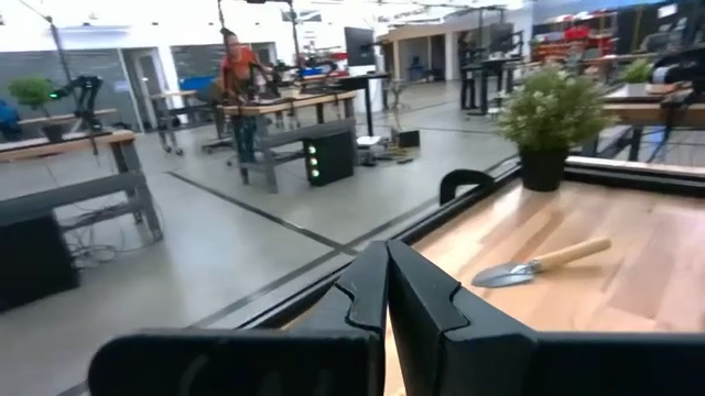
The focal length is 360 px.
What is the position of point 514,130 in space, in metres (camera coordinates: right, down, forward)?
(0.286, -0.127, 0.633)

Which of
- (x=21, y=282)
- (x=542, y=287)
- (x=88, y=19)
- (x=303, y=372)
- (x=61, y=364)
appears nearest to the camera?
(x=303, y=372)

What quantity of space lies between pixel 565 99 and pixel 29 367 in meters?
2.460

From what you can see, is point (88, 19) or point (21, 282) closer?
point (21, 282)

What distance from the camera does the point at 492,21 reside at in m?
4.719

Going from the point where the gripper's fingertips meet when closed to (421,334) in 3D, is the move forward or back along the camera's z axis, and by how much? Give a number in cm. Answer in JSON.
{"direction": "back", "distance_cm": 3.9}

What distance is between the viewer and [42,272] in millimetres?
2249

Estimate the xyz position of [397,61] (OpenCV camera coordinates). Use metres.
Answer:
(0.596, -1.978, 5.007)

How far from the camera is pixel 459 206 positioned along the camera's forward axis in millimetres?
610

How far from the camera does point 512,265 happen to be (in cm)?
43.9

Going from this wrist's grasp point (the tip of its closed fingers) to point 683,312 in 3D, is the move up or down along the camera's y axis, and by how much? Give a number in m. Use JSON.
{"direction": "down", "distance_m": 0.086}

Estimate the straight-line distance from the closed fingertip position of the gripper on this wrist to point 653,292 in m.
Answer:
0.399

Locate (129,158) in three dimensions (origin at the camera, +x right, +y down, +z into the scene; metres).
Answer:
(-1.634, -0.308, 2.563)

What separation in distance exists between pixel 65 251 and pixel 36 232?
0.192 metres

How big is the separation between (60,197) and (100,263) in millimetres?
644

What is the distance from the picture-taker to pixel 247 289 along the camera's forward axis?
6.925 feet

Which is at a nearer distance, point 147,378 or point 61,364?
point 147,378

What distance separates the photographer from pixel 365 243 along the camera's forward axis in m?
2.433

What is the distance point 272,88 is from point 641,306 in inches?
133.26

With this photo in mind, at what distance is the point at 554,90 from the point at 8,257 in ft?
9.647

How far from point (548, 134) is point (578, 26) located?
442.6 centimetres

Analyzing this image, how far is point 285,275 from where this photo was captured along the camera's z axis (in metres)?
2.192

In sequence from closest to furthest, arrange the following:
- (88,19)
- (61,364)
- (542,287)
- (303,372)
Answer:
(303,372), (542,287), (61,364), (88,19)

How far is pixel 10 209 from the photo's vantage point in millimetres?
2137

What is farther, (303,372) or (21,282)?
(21,282)

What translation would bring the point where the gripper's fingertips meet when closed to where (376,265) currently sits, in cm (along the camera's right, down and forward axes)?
(-0.5, -0.4, -2.4)

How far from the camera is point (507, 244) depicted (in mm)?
485
